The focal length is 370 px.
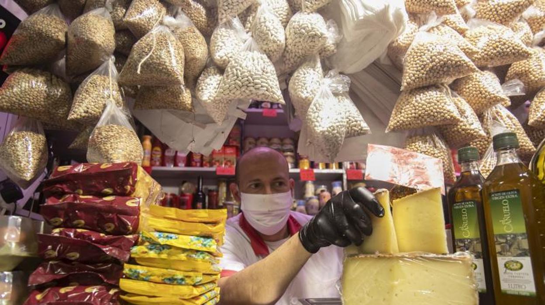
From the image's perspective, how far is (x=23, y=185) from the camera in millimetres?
1222

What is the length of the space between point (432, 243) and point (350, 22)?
30.0 inches

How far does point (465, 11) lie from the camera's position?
1.48 meters

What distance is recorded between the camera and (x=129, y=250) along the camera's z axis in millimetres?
948

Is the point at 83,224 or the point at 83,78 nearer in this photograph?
the point at 83,224

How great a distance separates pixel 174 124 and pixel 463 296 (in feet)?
4.08

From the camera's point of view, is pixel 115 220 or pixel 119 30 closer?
pixel 115 220

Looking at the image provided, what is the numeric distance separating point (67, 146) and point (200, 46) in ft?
4.71

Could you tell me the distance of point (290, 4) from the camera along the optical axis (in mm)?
1359

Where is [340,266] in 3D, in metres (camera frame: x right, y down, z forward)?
(0.38, 0.64, 2.09)

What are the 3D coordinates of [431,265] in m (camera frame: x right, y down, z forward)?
(0.33, 0.23, 0.77)

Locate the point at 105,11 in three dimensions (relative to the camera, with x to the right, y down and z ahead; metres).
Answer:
(-0.59, -0.50, 1.32)

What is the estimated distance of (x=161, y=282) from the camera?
0.94 meters

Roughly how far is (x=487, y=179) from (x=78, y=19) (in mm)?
1307

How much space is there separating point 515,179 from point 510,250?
159 mm

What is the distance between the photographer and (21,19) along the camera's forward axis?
60.4 inches

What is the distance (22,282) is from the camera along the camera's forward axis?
103cm

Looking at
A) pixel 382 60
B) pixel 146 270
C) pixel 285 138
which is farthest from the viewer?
pixel 285 138

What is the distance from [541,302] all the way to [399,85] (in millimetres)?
924

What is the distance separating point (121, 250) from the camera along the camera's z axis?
0.94 m

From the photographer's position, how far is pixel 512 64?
152 centimetres

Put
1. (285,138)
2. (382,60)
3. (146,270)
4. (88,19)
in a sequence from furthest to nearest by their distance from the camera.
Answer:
1. (285,138)
2. (382,60)
3. (88,19)
4. (146,270)

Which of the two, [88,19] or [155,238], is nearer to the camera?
[155,238]
